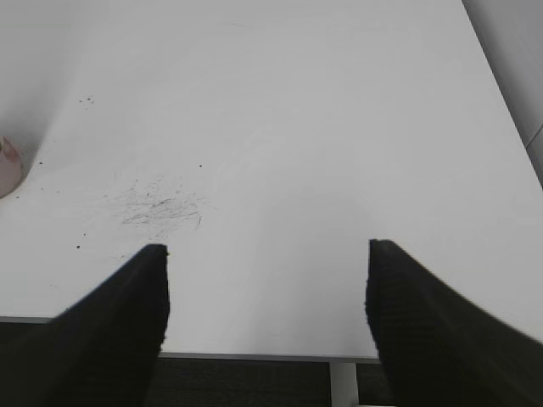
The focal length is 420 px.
Q: From where this photo was taken, how far away is point 397,214?
A: 41.4 cm.
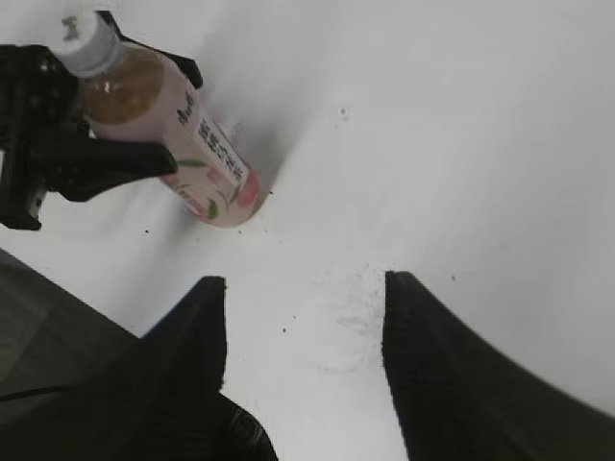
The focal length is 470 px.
Q: From where this photo was taken, how far away is point 156,402?
A: 7.1 cm.
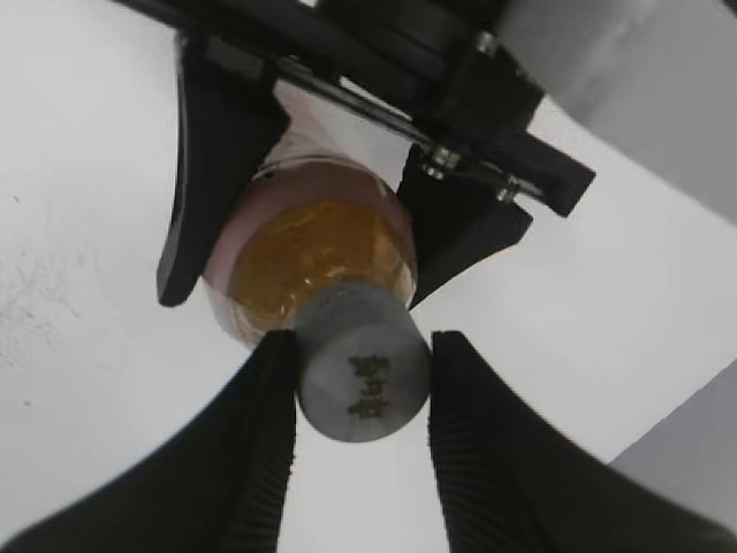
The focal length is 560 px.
Q: From where this photo was taken, how far away is point 323,484?
A: 40.3 cm.
